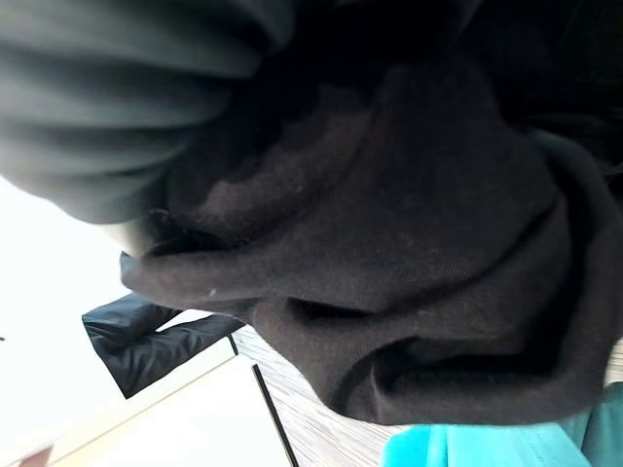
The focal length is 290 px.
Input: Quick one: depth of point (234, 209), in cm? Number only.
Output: 6.4
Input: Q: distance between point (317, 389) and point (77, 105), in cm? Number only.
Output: 7.6
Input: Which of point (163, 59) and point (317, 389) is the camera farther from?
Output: point (317, 389)
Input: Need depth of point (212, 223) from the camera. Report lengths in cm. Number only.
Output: 6.7
